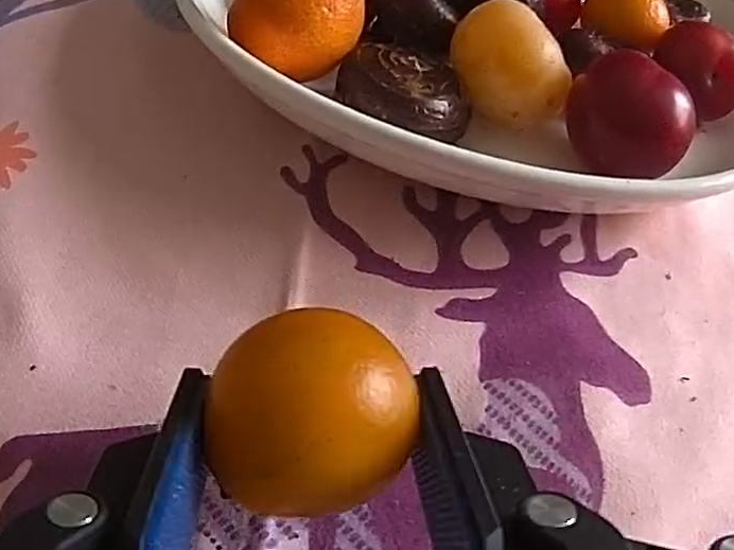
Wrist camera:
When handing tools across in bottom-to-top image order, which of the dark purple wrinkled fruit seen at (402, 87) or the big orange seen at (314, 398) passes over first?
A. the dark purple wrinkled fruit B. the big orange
B
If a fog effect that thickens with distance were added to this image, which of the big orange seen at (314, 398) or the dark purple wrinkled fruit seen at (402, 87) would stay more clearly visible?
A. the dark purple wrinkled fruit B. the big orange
B
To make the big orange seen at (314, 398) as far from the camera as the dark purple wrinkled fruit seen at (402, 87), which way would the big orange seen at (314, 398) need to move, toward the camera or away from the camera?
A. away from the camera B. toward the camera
A
